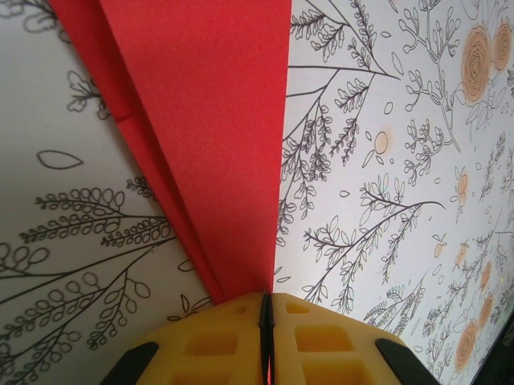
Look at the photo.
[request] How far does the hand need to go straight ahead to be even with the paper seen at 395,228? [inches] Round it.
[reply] 2 in.
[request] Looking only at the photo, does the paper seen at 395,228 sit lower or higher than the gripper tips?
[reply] Higher.
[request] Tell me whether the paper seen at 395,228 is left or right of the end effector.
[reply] Right.
